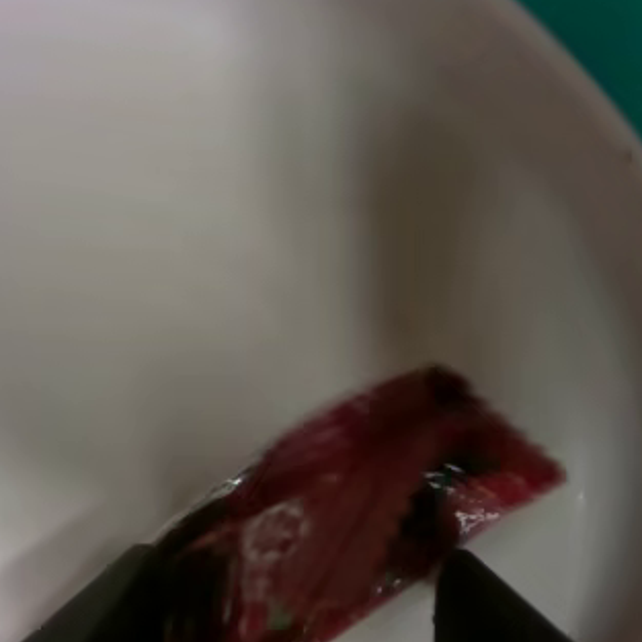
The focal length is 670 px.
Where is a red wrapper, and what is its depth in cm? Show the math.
Location: (392, 476)
Opposite edges: (257, 465), (375, 606)
Span in pixels = √((375 - 257)² + (606 - 465)²) = 184 px
Physical span ≈ 2.8 cm
Depth = focal length · physical span / span in pixels = 670 · 2.8 / 184 = 10.2 cm
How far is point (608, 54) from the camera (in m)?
0.076
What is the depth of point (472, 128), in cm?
8.2
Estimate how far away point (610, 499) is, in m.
0.095
